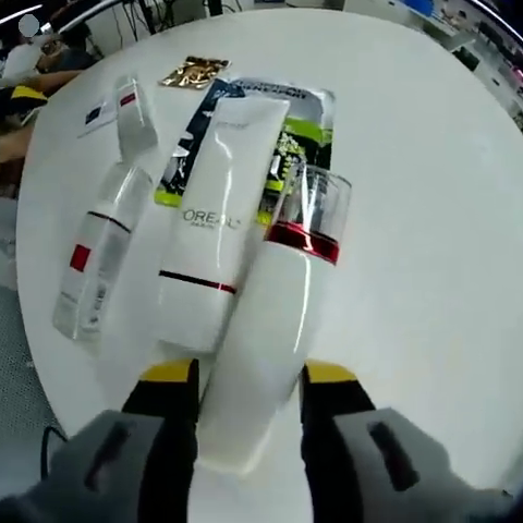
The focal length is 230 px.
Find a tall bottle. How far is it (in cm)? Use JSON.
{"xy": [274, 327], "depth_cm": 9.2}
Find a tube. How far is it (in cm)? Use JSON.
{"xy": [214, 233], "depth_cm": 11.2}
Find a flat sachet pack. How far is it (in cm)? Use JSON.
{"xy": [283, 137], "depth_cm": 15.5}
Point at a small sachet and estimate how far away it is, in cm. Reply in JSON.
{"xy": [97, 114], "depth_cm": 18.0}
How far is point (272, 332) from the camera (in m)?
0.091
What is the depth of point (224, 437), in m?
0.081
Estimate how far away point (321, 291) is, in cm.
9.7
